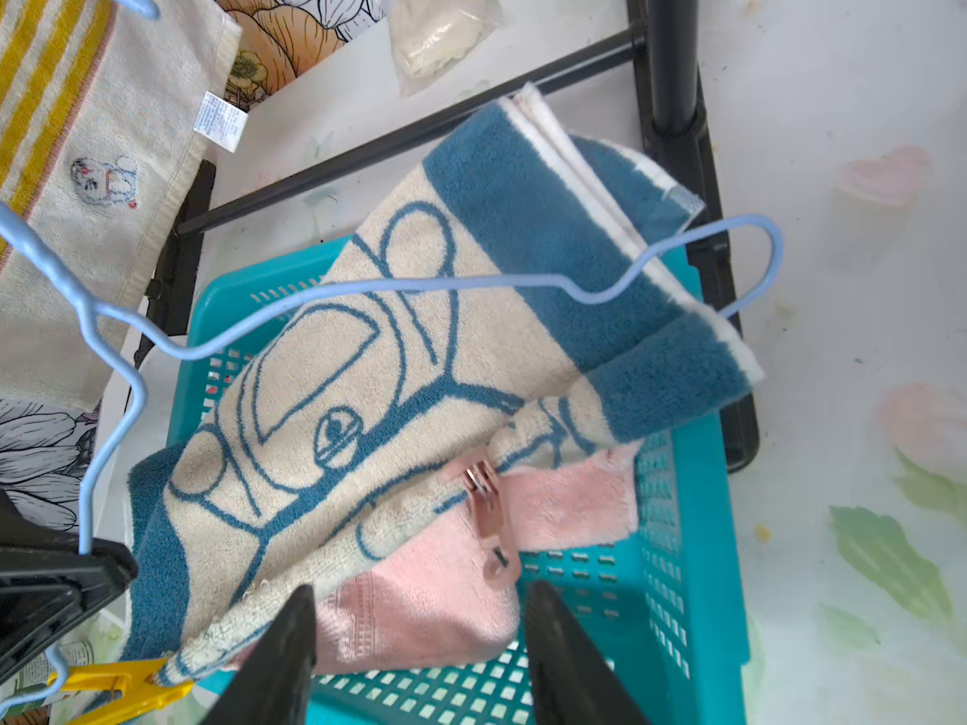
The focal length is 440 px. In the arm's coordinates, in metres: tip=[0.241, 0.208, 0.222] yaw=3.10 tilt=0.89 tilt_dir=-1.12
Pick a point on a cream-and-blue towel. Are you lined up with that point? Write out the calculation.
Cream-and-blue towel: pixel (345, 375)
Spot straight below the gripper: (586, 536)
Offset right in the picture ≈ -0.117 m
Offset up in the picture ≈ 0.083 m
Picture right, in the arm's axes = (cos(yaw), sin(yaw)) = (cos(3.10), sin(3.10)) = (-0.999, 0.042)
Picture up, in the arm's axes = (-sin(yaw), cos(yaw)) = (-0.042, -0.999)
Move = offset right × picture right + offset up × picture up = -0.117 × (-0.999, 0.042) + 0.083 × (-0.042, -0.999) = (0.113, -0.088) m
Target = tip + move = (0.241, 0.208) + (0.113, -0.088) = (0.354, 0.120) m
Length of the move = √(0.113² + (-0.088)²) = 0.143 m
Lined up (within 0.02 m)? 0.143 ≥ 0.02, so no
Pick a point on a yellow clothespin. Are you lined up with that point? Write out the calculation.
Yellow clothespin: pixel (120, 685)
Spot straight below the gripper: (586, 536)
Offset right in the picture ≈ -0.177 m
Offset up in the picture ≈ -0.057 m
Picture right, in the arm's axes = (cos(yaw), sin(yaw)) = (cos(3.10), sin(3.10)) = (-0.999, 0.042)
Picture up, in the arm's axes = (-sin(yaw), cos(yaw)) = (-0.042, -0.999)
Move = offset right × picture right + offset up × picture up = -0.177 × (-0.999, 0.042) + (-0.057) × (-0.042, -0.999) = (0.179, 0.050) m
Target = tip + move = (0.241, 0.208) + (0.179, 0.050) = (0.420, 0.258) m
Length of the move = √(0.179² + 0.050²) = 0.186 m
Lined up (within 0.02 m)? 0.186 ≥ 0.02, so no
